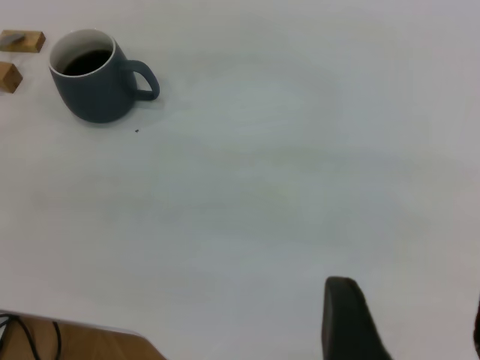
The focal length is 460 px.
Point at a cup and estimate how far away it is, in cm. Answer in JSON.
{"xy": [94, 94], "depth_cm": 55.7}
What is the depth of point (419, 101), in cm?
59.7
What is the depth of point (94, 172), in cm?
56.8
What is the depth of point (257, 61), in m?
0.645
